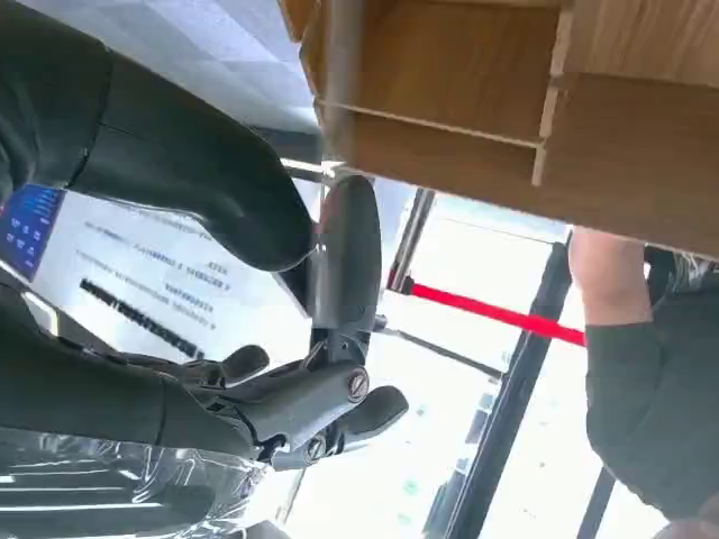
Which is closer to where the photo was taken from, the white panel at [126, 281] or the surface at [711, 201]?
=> the surface at [711, 201]
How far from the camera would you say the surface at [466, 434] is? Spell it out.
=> eleven feet
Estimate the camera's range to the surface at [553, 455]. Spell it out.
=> ten feet
